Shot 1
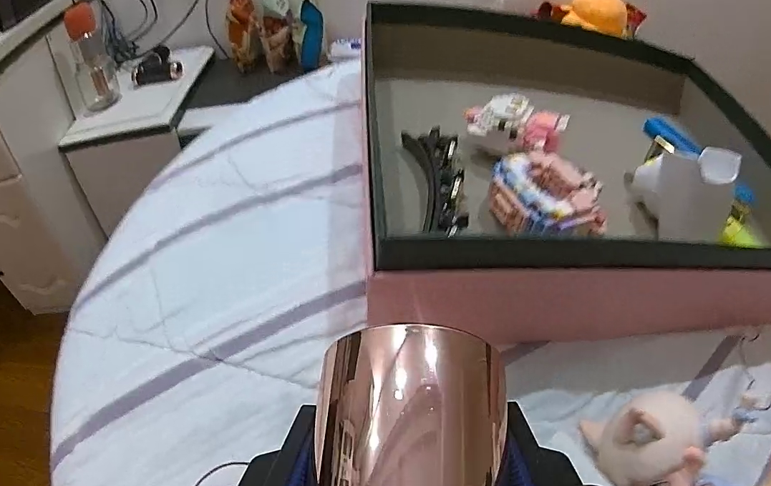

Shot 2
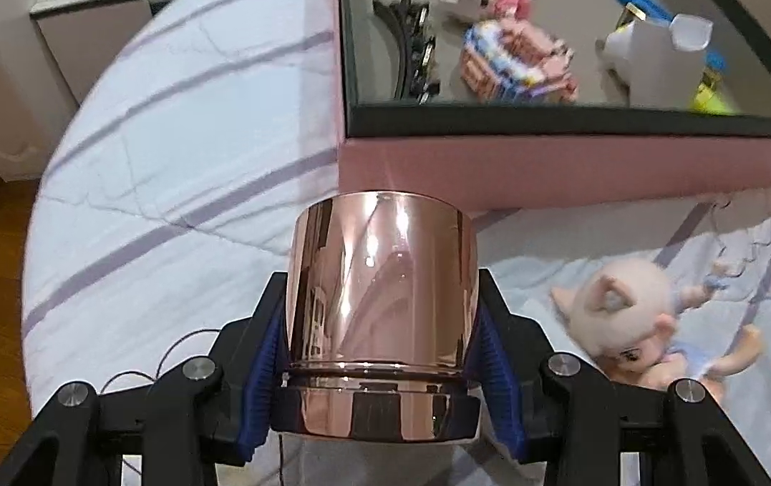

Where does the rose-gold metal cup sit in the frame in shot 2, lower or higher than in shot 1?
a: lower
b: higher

b

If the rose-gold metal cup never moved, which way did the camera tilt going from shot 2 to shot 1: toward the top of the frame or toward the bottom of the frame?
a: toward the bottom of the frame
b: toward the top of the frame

b

